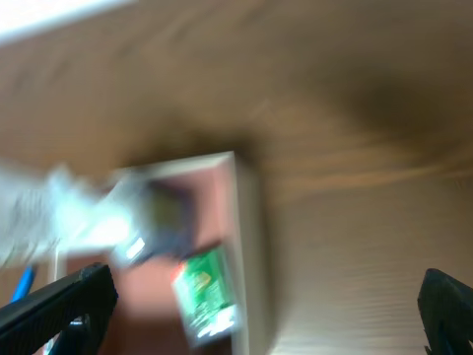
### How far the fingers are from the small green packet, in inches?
~10.0 inches

